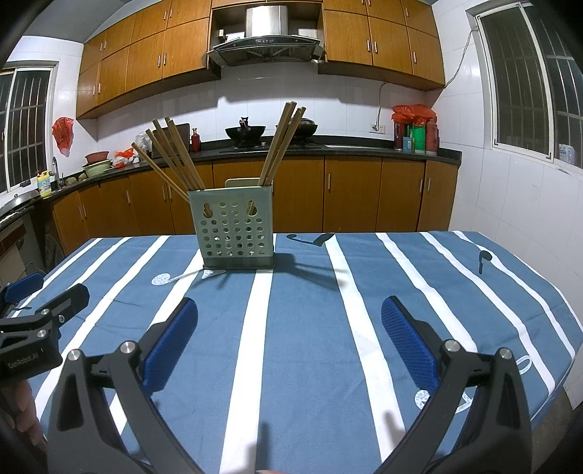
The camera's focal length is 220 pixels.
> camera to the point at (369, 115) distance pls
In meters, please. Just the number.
1.780
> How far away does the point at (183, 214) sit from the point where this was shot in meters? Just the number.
1.558
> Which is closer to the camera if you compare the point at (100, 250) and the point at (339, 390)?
point at (339, 390)
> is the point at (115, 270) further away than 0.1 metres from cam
Yes
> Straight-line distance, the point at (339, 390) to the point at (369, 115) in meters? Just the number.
2.176
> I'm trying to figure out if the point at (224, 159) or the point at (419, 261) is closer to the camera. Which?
point at (419, 261)
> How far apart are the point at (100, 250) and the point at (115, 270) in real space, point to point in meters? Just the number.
0.153
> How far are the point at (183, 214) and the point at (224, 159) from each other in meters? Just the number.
0.526
